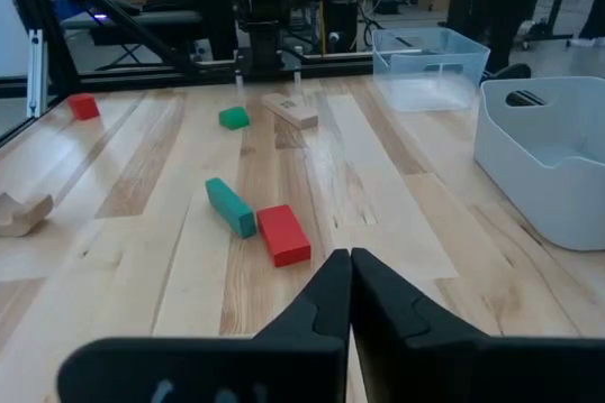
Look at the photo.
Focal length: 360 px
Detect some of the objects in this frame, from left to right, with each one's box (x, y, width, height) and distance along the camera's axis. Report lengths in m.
red cube: [67, 93, 32, 27]; 0.545 m
green block: [206, 177, 50, 61]; 0.307 m
green block: [219, 107, 31, 23]; 0.509 m
red rectangular block: [258, 205, 53, 62]; 0.289 m
natural wooden block: [262, 93, 56, 36]; 0.511 m
clear plastic bin: [372, 27, 117, 84]; 0.502 m

